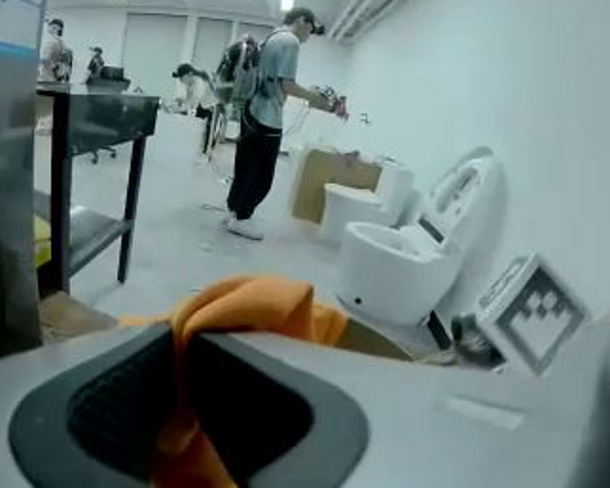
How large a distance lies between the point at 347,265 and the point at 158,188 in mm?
1679

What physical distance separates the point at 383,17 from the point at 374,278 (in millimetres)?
3515

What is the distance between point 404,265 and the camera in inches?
60.48

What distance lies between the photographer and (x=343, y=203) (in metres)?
2.267

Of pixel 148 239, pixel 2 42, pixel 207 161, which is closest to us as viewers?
pixel 2 42

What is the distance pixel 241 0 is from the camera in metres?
3.397

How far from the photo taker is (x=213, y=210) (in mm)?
2206

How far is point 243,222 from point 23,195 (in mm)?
2004

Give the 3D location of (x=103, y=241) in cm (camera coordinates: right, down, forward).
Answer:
(-64.9, 1.5, 78.7)

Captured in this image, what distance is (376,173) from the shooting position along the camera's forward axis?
2592 mm

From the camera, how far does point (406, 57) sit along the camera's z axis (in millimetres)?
2631

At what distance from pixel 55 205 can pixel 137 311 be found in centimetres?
67.0

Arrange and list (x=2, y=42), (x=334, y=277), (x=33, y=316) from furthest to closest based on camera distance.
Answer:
(x=334, y=277) → (x=33, y=316) → (x=2, y=42)

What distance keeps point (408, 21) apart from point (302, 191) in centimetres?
214.4

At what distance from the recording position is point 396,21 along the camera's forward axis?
2854 millimetres

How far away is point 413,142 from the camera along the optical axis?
241.2 centimetres

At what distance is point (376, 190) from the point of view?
263.2 cm

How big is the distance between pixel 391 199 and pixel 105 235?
1.992 m

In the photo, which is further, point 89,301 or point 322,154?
point 322,154

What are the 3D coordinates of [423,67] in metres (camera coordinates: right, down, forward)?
(1.138, -1.436, 2.325)

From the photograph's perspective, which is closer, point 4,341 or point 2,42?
point 2,42

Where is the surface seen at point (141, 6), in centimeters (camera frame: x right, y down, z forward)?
(-224.7, -376.1, 298.8)

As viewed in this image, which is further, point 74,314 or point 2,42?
point 74,314
